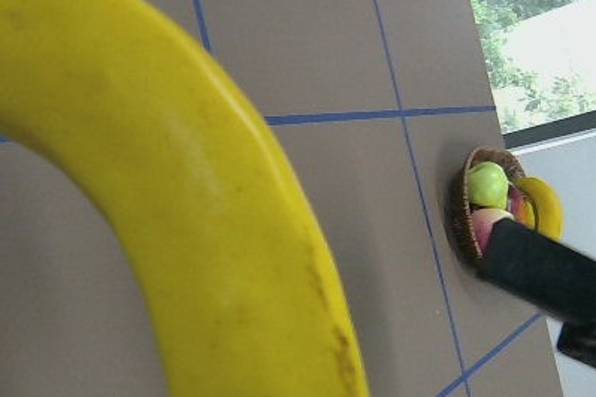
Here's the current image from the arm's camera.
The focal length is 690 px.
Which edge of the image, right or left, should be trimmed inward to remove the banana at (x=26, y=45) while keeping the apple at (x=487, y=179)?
left
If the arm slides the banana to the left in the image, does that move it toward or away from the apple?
away from
